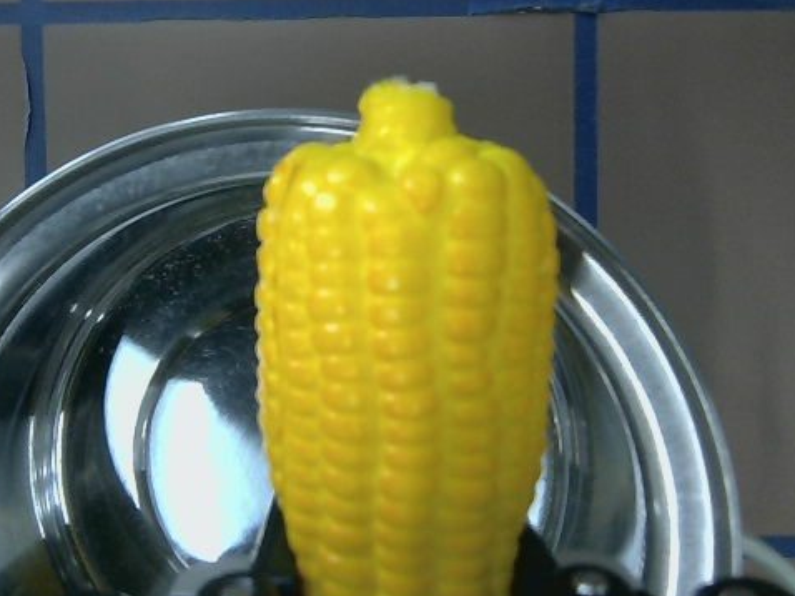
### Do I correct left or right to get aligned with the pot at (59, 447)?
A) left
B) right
A

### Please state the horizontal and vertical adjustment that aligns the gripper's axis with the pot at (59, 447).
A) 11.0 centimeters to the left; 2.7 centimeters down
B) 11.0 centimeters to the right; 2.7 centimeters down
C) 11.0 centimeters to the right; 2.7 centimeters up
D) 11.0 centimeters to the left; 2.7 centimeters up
A

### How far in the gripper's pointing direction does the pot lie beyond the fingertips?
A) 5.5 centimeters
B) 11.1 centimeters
B

